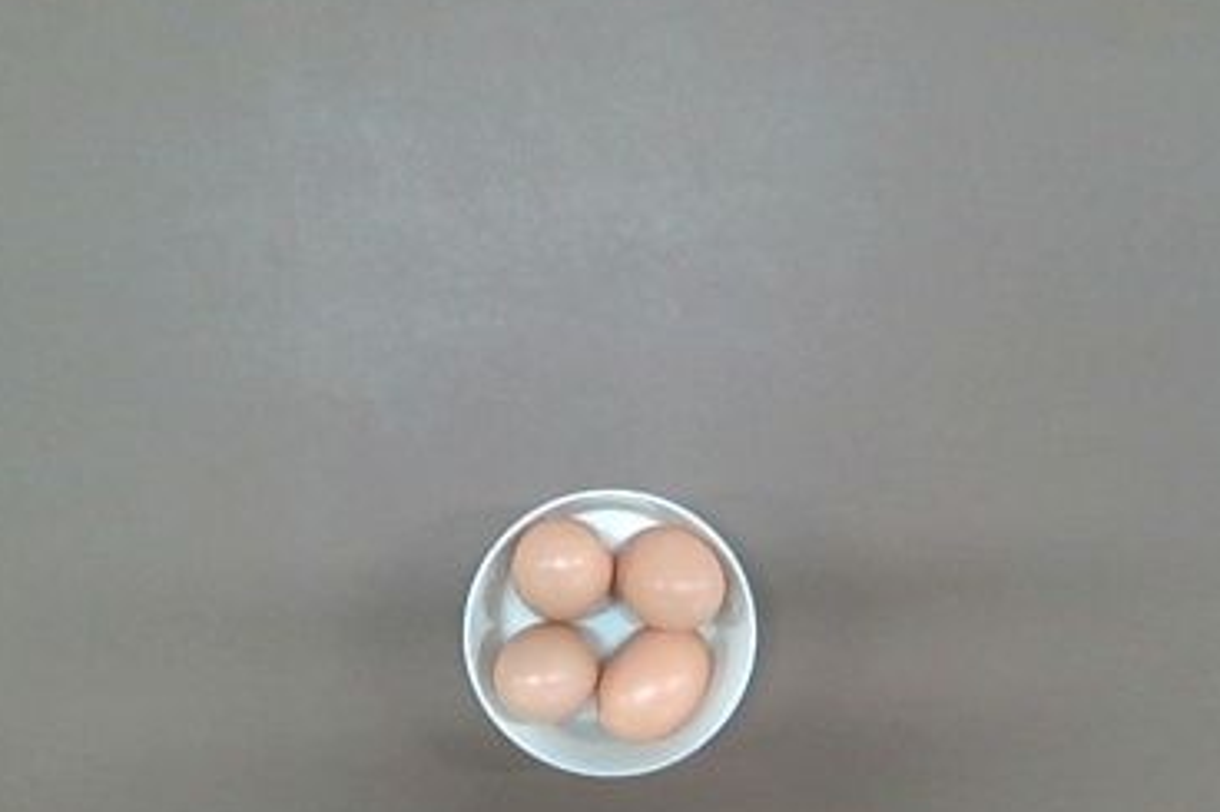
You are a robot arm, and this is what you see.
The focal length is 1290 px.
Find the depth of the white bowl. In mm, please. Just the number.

535

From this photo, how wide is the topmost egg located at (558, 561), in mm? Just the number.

40

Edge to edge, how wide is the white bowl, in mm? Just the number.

119

